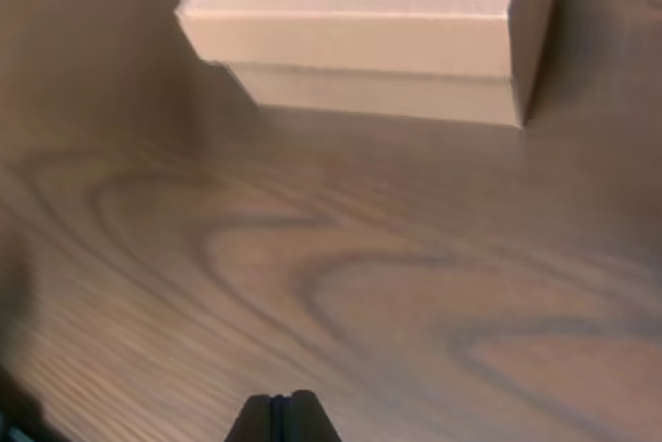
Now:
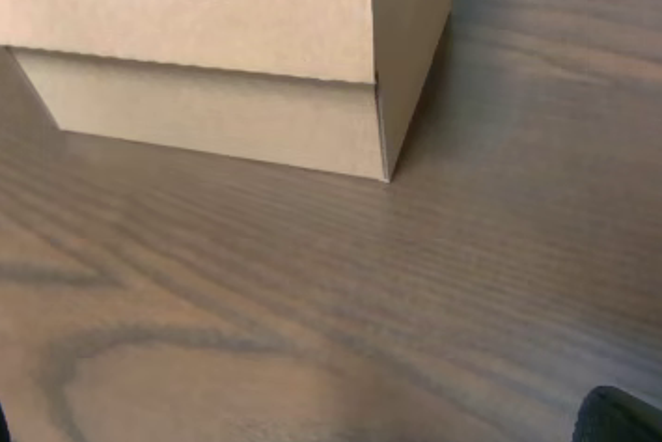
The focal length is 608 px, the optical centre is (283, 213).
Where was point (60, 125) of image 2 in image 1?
[257, 101]
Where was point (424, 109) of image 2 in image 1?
[545, 61]
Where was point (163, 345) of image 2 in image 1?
[374, 263]
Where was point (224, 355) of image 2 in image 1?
[418, 266]
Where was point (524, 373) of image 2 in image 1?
[631, 264]
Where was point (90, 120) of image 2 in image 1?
[283, 99]
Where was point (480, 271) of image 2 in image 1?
[596, 193]
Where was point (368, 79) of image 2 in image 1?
[507, 74]
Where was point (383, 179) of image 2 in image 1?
[517, 126]
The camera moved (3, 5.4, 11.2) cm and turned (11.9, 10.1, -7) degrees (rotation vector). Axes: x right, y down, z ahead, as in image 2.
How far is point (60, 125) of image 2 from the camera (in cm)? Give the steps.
Same point in image 1: (257, 101)
Lens distortion: small
Without the rotation = (257, 101) rotated by (-11.9, -10.1, 7) degrees = (155, 219)
Shift in x = 155 - 60 = 95 px
Pixels from centre = 155 - 283 = -128 px
Depth = (focal length * move right - pixels from centre * move ahead) / shift = (608 * 3 - (-128) * 11.2) / 95 = (1824 - (-1433.6)) / 95 = 3257.6 / 95 = 34.3 cm
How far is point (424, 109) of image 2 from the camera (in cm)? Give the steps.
Same point in image 1: (545, 61)
Lens distortion: small
Without the rotation = (545, 61) rotated by (-11.9, -10.1, 7) degrees = (429, 219)
Shift in y = 219 - 109 = 110 px
Pixels from centre = 219 - 213 = 6 px
Depth = (focal length * move down - pixels from centre * move ahead) / shift = (608 * 5.4 - 6 * 11.2) / 110 = (3283.2 - 67.2) / 110 = 3216 / 110 = 29.2 cm
